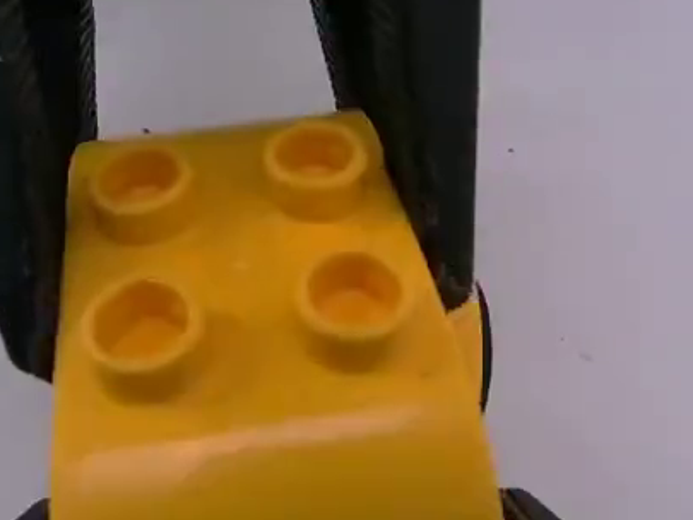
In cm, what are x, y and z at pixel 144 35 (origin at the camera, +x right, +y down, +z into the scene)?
(-6.5, -7.2, 21.4)

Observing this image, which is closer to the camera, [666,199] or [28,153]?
[28,153]

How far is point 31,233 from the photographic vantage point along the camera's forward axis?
58mm

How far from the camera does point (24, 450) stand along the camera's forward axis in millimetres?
111

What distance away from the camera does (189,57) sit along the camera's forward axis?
0.21m

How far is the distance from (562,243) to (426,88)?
10.5cm

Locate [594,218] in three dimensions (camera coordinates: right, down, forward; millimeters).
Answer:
(59, -10, 166)

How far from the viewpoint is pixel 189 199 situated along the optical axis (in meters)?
0.07

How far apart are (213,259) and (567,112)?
161 millimetres

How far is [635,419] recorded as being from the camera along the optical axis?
0.418 ft

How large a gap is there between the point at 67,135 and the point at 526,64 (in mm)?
171

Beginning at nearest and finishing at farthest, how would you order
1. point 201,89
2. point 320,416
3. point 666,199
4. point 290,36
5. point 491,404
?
point 320,416, point 491,404, point 666,199, point 201,89, point 290,36

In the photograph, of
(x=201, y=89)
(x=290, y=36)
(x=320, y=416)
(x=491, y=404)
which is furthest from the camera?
(x=290, y=36)

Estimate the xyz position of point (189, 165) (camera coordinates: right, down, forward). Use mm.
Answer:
(-16, -10, 68)

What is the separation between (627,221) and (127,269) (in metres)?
0.14

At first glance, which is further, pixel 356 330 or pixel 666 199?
pixel 666 199

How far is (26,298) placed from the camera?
60 mm

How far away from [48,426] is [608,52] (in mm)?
200

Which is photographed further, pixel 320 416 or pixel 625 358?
pixel 625 358

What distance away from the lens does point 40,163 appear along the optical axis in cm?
5.9

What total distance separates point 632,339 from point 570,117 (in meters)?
0.08

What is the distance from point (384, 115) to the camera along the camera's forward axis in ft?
0.22

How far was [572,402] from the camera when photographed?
12.9 cm
